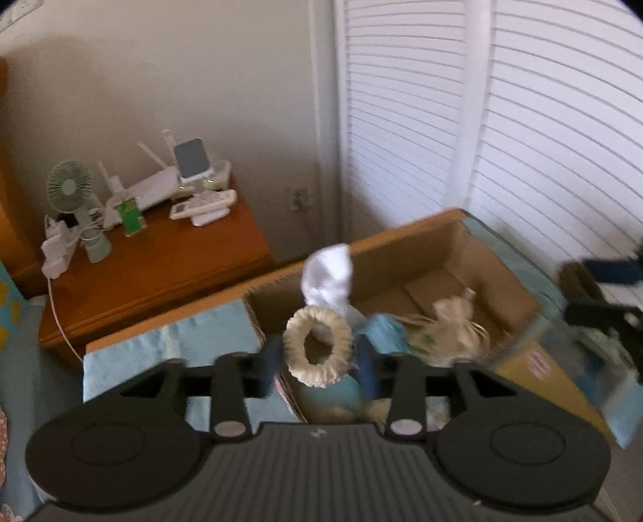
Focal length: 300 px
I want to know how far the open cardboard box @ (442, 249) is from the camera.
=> 12.1 inches
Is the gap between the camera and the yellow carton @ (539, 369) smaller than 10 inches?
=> yes
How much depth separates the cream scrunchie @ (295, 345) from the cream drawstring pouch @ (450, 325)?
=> 3.7 inches
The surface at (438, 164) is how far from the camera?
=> 20.0 inches
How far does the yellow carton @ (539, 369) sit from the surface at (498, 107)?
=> 13.3 inches
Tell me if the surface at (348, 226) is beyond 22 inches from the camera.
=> yes
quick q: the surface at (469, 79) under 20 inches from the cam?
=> yes
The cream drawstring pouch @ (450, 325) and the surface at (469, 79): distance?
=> 13.6 inches
